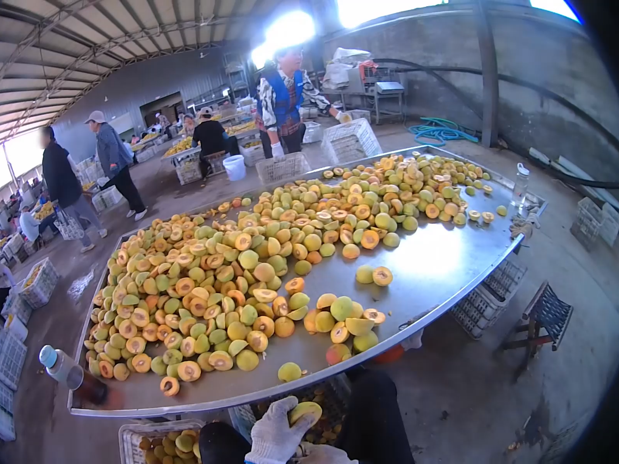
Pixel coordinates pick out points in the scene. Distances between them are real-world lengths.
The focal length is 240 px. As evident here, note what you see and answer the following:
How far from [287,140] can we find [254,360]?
184.0 centimetres

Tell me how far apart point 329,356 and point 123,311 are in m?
0.674

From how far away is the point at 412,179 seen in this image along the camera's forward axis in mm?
1032

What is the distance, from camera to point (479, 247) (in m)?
0.786

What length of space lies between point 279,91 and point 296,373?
64.15 inches

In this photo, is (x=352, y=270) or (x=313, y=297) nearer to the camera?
(x=313, y=297)

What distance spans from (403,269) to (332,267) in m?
0.249

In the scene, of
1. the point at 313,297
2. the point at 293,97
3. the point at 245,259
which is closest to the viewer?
the point at 313,297

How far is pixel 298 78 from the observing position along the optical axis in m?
1.437

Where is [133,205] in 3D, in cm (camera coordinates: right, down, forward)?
(-222.6, -34.2, 240.9)

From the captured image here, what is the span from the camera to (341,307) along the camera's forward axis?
0.578 metres

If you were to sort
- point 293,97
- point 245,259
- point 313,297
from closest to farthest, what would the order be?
point 313,297, point 245,259, point 293,97

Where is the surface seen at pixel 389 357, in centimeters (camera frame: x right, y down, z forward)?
(31.5, 46.7, 76.7)

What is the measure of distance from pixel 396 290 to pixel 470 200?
71.5 cm

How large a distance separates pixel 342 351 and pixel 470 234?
2.432 ft

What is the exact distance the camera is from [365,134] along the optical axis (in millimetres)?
1734

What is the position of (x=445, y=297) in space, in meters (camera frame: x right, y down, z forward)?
(0.424, 0.197, 0.626)

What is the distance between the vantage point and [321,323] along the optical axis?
1.911ft

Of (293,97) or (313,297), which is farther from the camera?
(293,97)

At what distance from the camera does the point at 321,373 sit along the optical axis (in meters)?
0.458

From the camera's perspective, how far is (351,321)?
0.546 meters

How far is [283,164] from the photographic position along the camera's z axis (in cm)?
169.3
